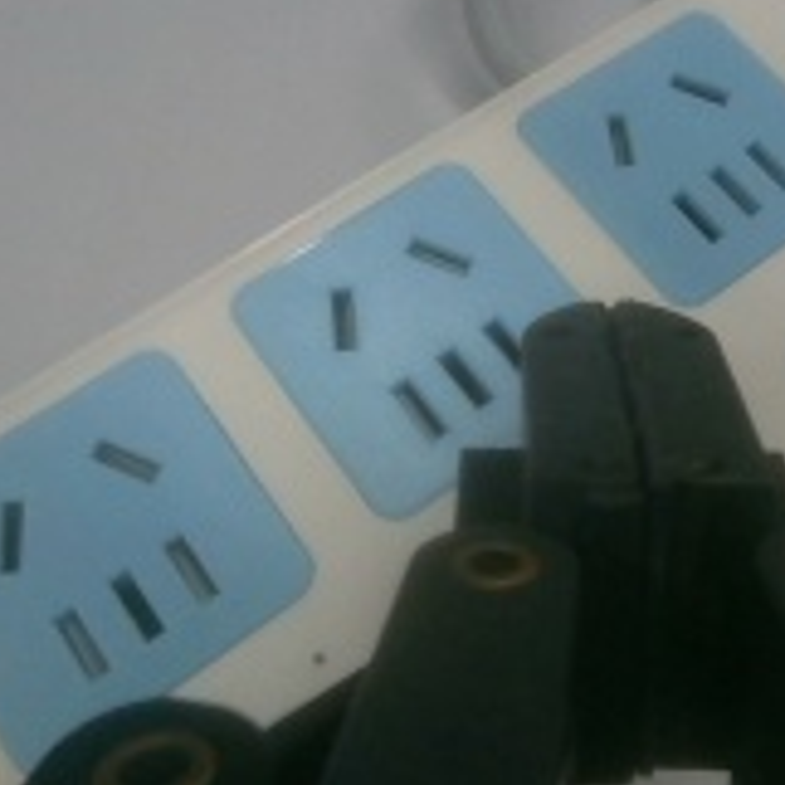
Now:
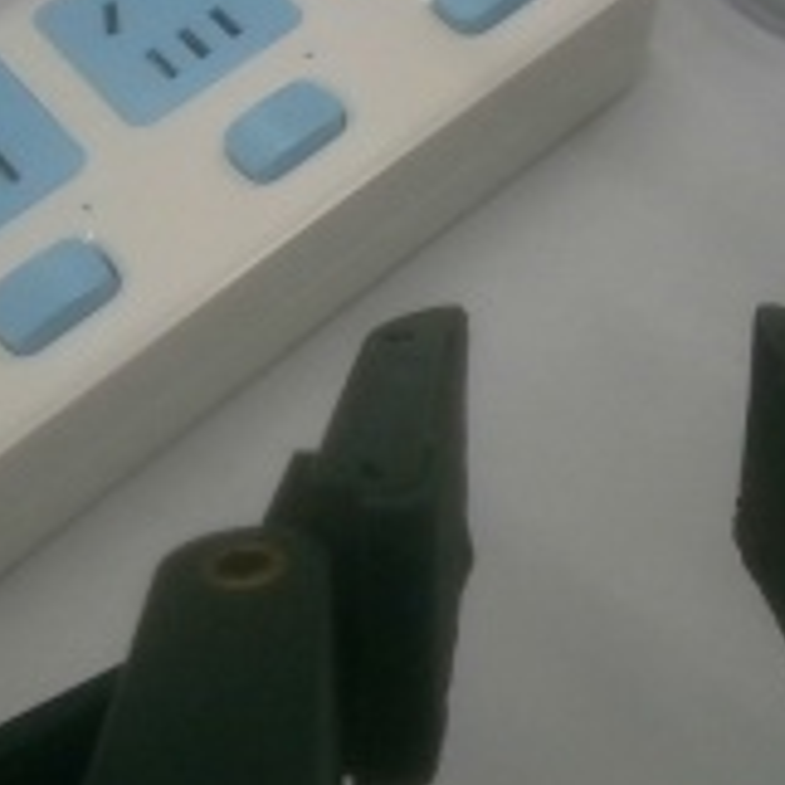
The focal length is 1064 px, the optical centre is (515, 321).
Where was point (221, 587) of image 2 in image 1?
on the gripper
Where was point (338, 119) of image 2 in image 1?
hidden
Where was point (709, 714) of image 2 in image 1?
out of view
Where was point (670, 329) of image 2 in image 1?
out of view
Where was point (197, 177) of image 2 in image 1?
hidden
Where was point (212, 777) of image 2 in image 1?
on the gripper
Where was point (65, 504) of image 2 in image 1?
out of view
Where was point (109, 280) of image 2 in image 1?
out of view
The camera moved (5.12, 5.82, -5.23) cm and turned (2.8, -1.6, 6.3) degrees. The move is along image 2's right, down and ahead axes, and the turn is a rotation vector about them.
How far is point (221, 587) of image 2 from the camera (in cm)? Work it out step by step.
Match in image 1: it moves with the camera, so can't triangulate
Estimated depth ≈ 6.8 cm
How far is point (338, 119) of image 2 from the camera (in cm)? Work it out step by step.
Match in image 1: hidden, so can't triangulate
Estimated depth ≈ 16.3 cm
